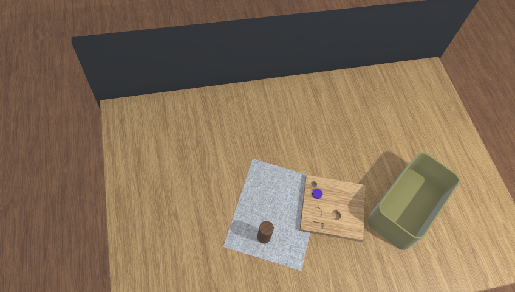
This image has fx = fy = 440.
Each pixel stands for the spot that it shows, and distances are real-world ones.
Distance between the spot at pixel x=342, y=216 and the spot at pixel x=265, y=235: 24.0 cm
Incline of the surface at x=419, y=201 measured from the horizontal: 0 degrees
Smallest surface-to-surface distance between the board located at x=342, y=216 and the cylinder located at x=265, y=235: 8.1 cm
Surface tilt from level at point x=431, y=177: 90 degrees
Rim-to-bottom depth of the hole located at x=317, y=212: 0.4 cm
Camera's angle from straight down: 29 degrees
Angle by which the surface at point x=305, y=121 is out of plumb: 90 degrees
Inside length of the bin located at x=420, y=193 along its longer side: 23.2 cm
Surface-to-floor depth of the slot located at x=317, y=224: 0.6 cm
